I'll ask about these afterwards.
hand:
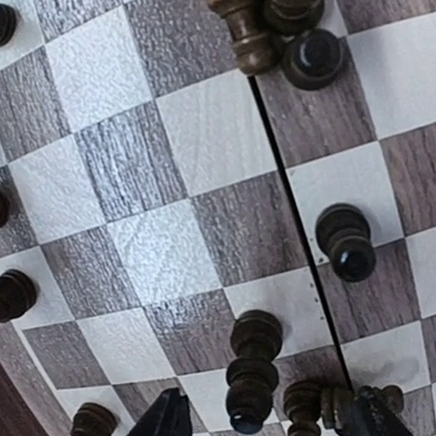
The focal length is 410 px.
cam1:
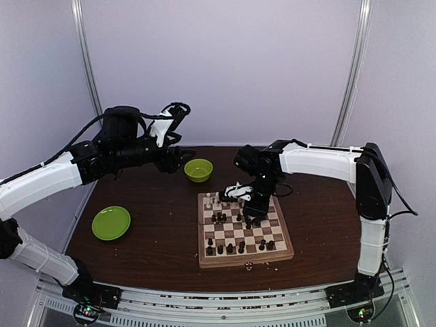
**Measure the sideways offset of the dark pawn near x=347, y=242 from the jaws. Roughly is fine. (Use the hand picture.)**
right 18 mm

